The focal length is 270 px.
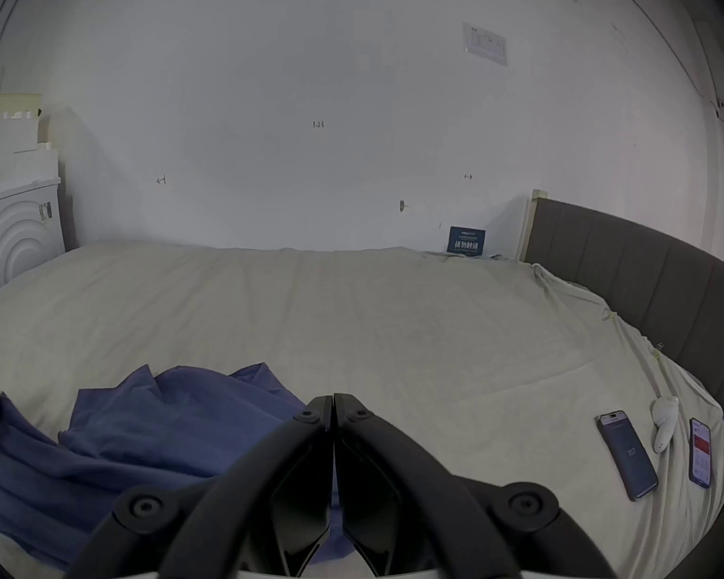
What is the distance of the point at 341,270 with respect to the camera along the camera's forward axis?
2.434ft

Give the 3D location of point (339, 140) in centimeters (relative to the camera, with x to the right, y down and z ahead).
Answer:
(-7.6, -53.9, 87.1)

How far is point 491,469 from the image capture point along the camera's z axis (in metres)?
0.235

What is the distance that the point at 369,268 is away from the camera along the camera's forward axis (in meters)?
0.788

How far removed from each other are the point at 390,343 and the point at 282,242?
0.707 m

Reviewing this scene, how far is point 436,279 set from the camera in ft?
2.430

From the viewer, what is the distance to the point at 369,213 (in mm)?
996

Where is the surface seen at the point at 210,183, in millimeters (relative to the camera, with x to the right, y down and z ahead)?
(-573, -405, 859)

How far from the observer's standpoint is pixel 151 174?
2.602ft

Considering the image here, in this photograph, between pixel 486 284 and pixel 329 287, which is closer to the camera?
pixel 329 287

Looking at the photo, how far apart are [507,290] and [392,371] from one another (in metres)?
0.509

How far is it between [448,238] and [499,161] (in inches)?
16.30

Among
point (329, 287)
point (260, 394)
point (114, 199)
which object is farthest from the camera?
point (114, 199)

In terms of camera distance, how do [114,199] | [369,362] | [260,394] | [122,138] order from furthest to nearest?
[114,199], [122,138], [369,362], [260,394]

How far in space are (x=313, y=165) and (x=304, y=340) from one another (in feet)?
2.355

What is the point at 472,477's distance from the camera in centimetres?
22.8

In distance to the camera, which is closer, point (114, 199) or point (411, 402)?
point (411, 402)

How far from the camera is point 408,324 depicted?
50.4 centimetres

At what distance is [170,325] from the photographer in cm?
39.6

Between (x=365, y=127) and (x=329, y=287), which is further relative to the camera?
(x=365, y=127)

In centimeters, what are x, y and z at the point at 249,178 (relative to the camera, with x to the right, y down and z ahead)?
(-41.2, -41.5, 87.7)

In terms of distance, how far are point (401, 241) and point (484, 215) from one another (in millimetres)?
395

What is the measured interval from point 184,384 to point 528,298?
78.6 cm
